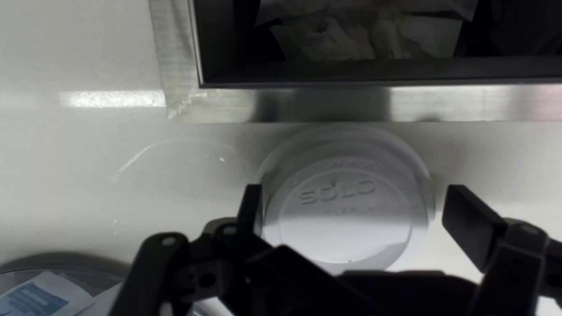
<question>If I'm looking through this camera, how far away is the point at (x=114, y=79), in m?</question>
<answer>0.157 meters</answer>
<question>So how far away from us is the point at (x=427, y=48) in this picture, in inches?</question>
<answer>11.8 inches</answer>
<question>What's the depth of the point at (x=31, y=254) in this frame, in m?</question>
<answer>0.202 meters</answer>
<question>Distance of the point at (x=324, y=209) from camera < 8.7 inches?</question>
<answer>Yes</answer>
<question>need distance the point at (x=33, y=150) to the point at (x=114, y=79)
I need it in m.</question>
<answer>0.061 meters</answer>
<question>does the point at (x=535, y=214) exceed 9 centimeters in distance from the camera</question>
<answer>Yes</answer>
